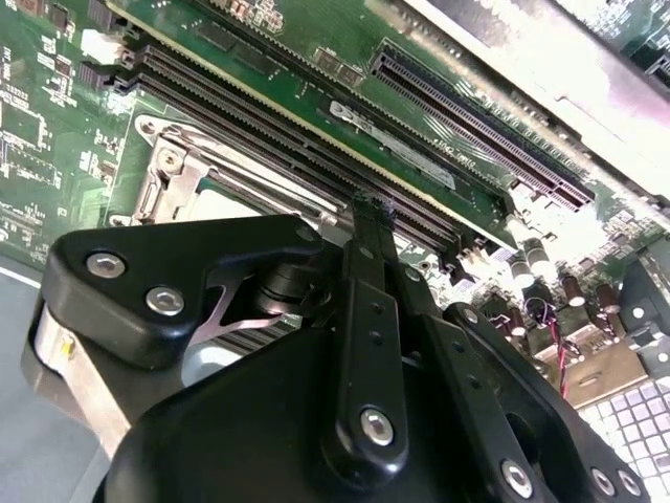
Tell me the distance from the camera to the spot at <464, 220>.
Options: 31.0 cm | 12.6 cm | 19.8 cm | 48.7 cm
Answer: 12.6 cm
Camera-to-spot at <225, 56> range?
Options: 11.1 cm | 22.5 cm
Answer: 11.1 cm
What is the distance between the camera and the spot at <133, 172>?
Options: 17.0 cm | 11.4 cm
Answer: 17.0 cm
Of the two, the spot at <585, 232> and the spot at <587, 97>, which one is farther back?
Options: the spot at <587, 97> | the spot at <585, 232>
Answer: the spot at <585, 232>
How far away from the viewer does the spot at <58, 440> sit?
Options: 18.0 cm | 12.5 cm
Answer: 18.0 cm
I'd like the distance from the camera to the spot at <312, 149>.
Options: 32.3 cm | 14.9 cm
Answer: 14.9 cm
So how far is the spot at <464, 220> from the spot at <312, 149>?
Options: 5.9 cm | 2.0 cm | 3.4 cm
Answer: 5.9 cm
